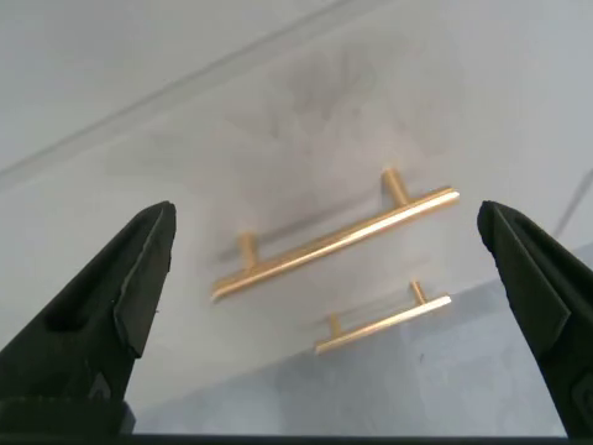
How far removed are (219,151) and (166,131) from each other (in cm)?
2.5

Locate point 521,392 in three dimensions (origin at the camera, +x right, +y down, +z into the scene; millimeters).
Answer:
(308, 232, 541)

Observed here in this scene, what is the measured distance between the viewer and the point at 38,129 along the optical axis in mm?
142

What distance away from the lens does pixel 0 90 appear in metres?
0.128

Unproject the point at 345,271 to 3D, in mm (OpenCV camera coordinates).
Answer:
(40, 39, 325)

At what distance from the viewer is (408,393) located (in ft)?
1.946

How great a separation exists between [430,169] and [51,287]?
0.224m

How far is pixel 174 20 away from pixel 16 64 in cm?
5.0

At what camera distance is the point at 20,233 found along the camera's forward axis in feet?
0.594

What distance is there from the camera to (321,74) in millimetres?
159

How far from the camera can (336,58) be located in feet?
0.508

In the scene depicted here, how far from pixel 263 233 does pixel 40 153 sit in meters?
0.121

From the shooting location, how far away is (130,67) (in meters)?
0.134

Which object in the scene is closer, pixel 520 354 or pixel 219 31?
pixel 219 31

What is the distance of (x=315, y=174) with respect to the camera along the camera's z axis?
0.208m

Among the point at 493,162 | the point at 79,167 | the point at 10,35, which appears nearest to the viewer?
the point at 10,35

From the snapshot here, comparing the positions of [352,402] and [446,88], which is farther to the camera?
[352,402]

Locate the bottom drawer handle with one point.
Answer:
(382, 324)
